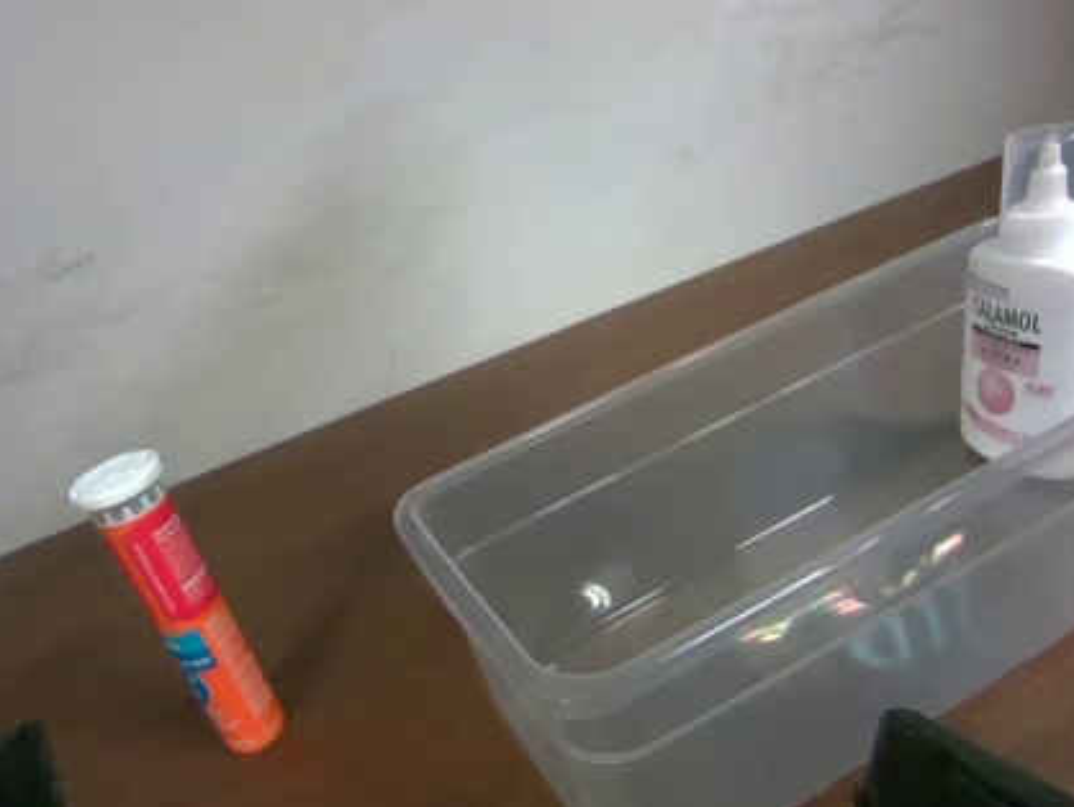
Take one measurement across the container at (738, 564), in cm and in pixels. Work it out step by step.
True size ≈ 15.2 cm
Edges: (799, 306), (1003, 669)
Apparent size = √((1003 - 799)² + (669 - 306)²) = 416 px
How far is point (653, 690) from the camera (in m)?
0.207
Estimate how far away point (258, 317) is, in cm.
58.5
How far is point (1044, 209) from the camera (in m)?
0.318
